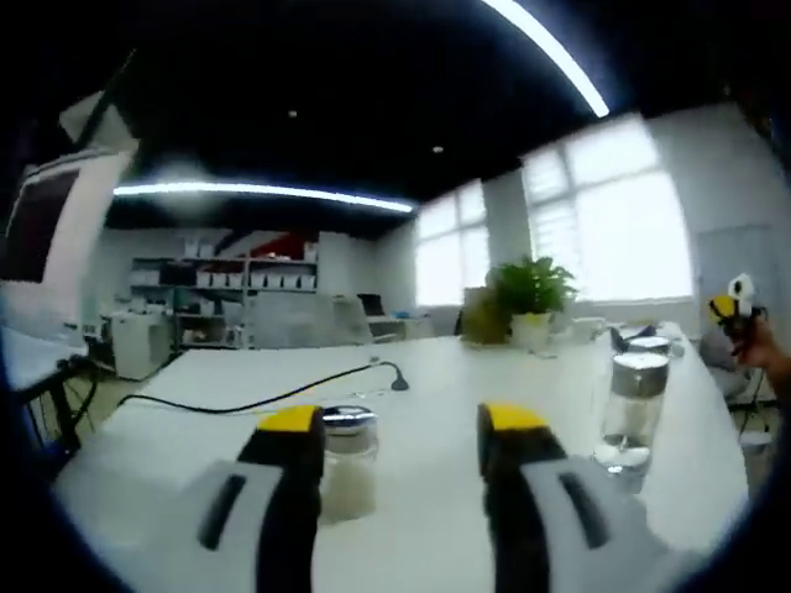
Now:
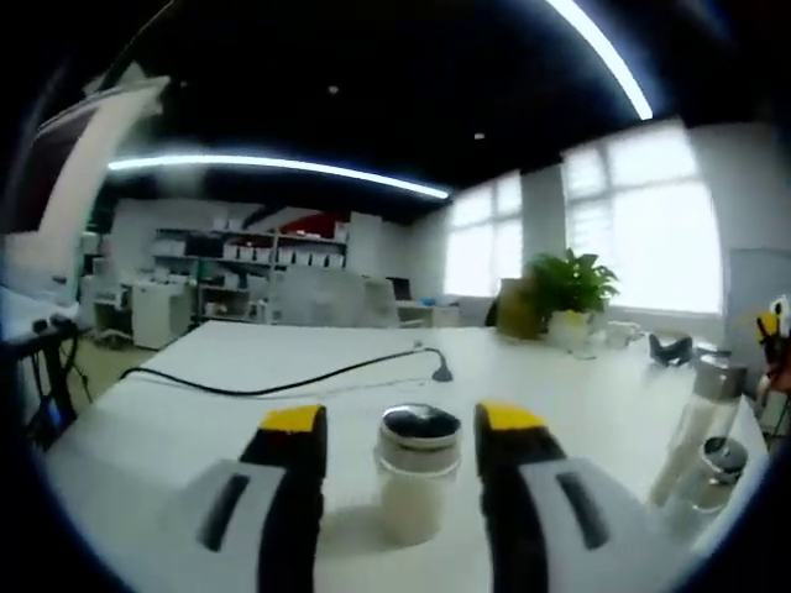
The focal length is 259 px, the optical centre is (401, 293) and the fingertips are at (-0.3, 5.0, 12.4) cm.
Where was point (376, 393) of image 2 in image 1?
[340, 404]
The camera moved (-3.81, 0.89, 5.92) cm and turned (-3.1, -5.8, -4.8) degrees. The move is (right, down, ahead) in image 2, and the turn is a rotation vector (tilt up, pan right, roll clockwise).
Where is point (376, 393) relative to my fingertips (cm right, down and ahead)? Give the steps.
In image 1: (340, 404)
Lens distortion: too large to triangulate
Depth: about 36.9 cm
Right of the camera: about -3.7 cm
Down from the camera: about 15.1 cm
From the fingertips = (right, down, depth) - fingertips = (-3.7, 15.1, 36.9) - (-0.3, 5.0, 12.4) = (-3.4, 10.1, 24.5) cm
If I closed now, would that point be between the fingertips? no
